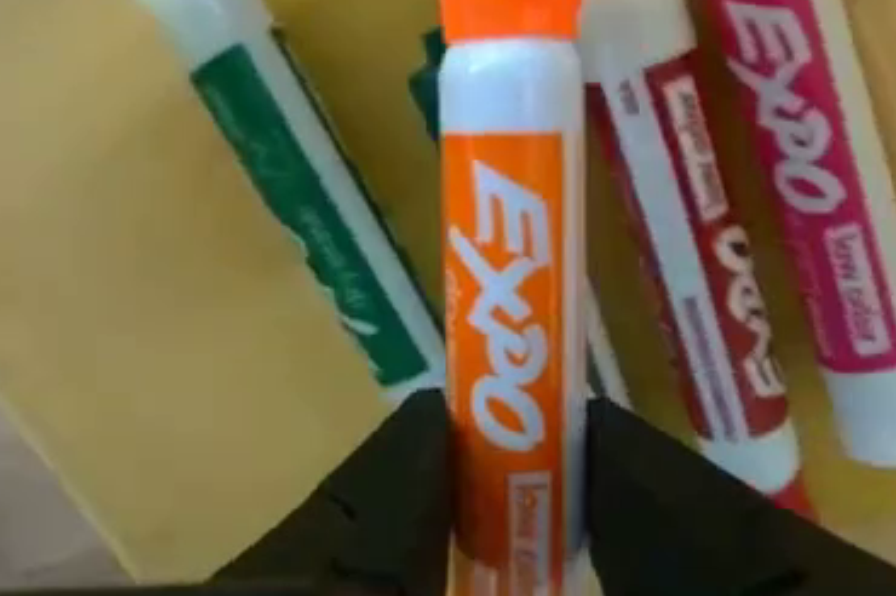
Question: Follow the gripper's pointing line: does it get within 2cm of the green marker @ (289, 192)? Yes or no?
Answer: No.

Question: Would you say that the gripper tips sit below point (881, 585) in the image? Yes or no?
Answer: No.

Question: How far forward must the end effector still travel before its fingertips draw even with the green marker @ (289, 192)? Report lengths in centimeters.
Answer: That'd be 2.9cm.

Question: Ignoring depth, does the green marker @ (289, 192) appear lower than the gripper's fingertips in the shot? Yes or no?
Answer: No.

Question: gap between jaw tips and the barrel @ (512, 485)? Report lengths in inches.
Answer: I estimate 0.8in.

